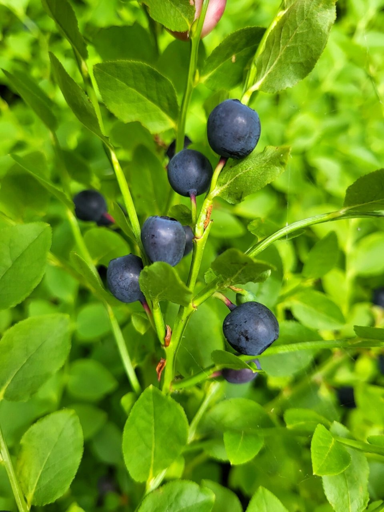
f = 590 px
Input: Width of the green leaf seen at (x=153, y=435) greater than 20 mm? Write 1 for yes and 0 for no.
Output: 0
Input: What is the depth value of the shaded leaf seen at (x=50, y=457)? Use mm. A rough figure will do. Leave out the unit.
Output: 93
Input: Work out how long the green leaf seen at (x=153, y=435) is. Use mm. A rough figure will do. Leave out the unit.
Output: 18
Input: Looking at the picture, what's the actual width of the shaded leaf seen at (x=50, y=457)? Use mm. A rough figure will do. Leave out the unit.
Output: 10
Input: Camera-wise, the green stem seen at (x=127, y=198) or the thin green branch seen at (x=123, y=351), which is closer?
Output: green stem
